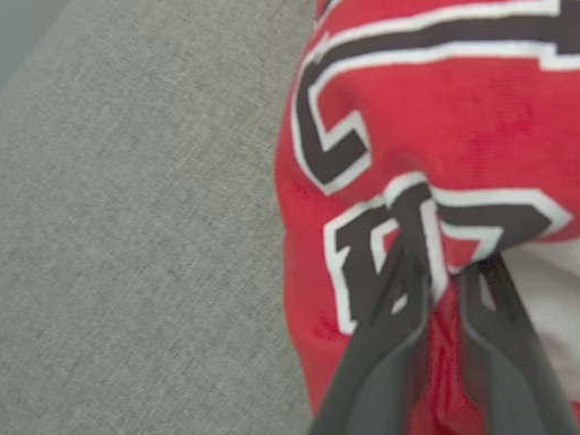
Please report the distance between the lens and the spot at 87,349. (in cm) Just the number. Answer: 20.5
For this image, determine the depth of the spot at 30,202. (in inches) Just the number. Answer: 9.5
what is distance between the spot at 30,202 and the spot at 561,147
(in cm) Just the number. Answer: 21.8
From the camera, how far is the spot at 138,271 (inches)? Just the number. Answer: 8.1
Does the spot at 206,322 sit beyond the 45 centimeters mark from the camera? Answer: No.
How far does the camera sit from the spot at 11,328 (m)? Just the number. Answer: 0.224
